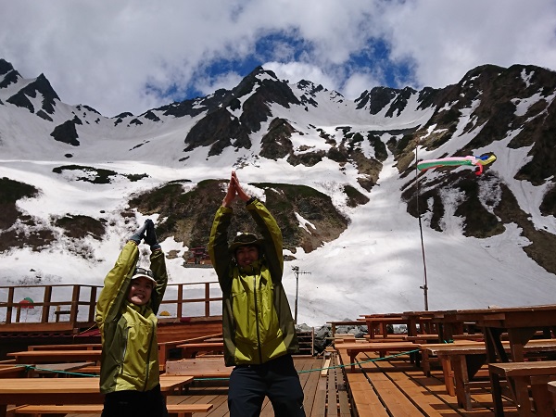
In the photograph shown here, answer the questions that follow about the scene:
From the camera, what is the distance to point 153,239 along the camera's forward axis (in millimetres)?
3833

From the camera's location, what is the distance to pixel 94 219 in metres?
53.6

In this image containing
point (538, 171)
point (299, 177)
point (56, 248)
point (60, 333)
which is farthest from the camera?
point (299, 177)

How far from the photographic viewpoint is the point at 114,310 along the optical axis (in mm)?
3305

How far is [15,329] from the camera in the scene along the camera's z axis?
44.7 ft

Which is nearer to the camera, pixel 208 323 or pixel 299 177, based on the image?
pixel 208 323

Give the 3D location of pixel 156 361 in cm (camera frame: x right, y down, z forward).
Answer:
(-98, 124, 338)

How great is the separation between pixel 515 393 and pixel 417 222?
54219 millimetres

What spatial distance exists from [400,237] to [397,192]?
818 inches

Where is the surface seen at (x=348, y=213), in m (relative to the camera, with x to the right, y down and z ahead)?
(10.51, 0.77, 61.98)

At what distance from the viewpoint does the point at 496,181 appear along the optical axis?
2310 inches

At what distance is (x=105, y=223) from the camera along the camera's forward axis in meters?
53.9

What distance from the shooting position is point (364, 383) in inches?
267

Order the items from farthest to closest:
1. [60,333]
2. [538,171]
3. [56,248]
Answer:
[538,171]
[56,248]
[60,333]

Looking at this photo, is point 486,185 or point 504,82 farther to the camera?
point 504,82

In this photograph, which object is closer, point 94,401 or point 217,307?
point 94,401

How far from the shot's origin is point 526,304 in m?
31.9

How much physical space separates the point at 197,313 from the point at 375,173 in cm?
5785

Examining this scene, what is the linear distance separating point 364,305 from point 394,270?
8840mm

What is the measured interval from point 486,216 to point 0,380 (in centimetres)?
5682

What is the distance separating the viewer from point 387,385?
6.50 m

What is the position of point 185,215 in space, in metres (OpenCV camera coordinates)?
(-12.54, 0.96, 57.06)

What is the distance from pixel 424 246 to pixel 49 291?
39139 millimetres
